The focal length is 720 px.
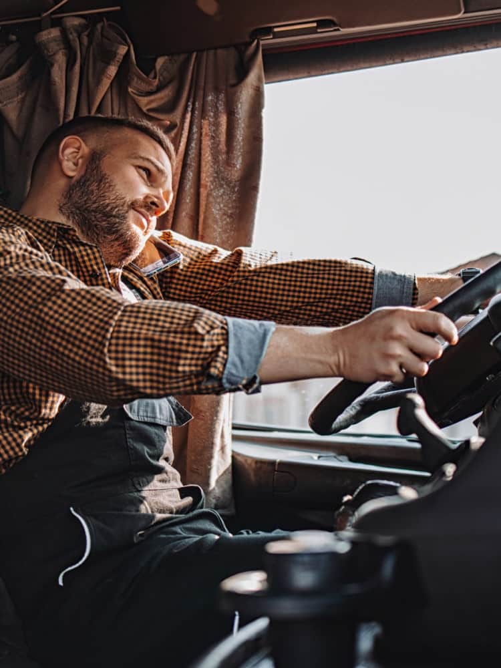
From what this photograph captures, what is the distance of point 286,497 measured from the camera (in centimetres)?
197

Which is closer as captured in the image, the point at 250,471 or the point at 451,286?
the point at 451,286

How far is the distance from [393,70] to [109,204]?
43.1 inches

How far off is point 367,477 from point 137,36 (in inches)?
62.3

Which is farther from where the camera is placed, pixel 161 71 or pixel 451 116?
pixel 161 71

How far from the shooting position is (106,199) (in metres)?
1.61

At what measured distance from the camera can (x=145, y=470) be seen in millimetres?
1300

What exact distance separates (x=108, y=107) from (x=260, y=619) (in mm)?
2117

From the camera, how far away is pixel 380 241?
2094mm

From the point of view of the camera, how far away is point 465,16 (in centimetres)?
207

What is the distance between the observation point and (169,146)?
6.03 ft

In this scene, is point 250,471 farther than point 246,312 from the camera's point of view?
Yes

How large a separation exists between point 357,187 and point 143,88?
2.66 ft

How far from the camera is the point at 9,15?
2.43 metres

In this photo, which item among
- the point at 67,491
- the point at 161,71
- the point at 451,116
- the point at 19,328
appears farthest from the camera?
the point at 161,71

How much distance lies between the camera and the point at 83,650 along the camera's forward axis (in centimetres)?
107

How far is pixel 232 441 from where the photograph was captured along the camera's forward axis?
7.82 ft

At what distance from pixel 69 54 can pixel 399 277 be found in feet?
4.94

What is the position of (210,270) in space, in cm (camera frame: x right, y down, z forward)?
(-10, -15, 171)

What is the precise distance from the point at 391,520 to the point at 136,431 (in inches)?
33.2

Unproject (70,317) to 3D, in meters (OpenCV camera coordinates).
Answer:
(-0.24, -0.02, 0.97)

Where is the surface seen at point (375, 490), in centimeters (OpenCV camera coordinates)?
(12, 16, 71)

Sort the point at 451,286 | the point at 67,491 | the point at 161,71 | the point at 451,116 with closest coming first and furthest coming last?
the point at 67,491 → the point at 451,286 → the point at 451,116 → the point at 161,71
